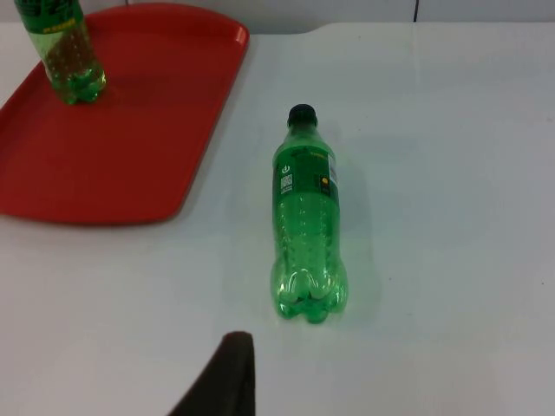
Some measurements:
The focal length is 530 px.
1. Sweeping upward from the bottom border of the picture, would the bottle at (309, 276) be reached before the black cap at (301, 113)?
Yes
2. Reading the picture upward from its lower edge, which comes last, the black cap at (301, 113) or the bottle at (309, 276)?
The black cap
